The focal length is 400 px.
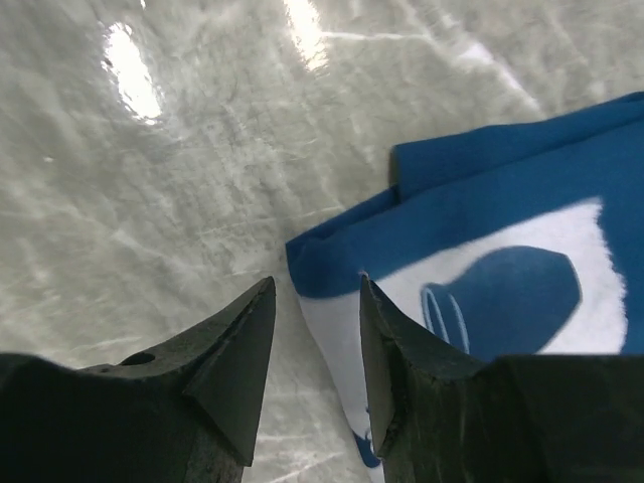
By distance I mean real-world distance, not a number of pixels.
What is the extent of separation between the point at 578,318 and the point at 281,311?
14.3 cm

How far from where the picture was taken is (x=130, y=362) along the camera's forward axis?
0.075 m

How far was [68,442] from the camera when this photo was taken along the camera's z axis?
0.040 m

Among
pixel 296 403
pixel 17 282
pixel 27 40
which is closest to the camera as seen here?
pixel 27 40

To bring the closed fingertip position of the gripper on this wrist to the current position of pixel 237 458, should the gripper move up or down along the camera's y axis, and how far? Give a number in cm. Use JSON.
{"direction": "down", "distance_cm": 3.5}

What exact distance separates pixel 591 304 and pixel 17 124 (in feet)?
0.852

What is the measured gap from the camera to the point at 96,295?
0.583ft

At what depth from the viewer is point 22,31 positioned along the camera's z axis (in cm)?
14.3

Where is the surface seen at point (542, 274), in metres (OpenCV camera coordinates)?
(0.097, 0.016, 0.180)

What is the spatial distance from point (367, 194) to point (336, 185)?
1.5cm

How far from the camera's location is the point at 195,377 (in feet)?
0.221

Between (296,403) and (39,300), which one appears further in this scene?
(296,403)

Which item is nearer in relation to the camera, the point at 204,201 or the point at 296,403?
the point at 204,201

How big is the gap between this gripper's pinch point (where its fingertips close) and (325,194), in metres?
0.050

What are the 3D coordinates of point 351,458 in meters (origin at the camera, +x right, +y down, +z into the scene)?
(0.013, 0.130, 0.233)

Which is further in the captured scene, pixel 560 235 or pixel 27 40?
pixel 560 235

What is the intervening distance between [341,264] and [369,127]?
61 mm

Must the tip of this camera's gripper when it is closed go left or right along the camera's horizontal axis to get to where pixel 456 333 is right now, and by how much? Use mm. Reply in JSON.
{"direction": "right", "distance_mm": 62}

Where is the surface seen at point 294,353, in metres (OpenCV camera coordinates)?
(-0.018, 0.059, 0.204)

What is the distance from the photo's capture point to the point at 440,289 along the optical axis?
0.175m

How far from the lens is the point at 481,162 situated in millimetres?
174

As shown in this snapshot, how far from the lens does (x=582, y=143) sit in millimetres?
175

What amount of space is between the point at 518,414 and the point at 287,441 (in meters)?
0.218

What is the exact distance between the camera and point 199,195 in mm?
171

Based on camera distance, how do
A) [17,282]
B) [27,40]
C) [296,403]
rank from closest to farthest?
[27,40] → [17,282] → [296,403]

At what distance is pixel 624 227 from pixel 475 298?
7.9 centimetres

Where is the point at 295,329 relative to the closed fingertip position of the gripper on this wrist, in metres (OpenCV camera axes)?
(-0.012, 0.027, 0.050)
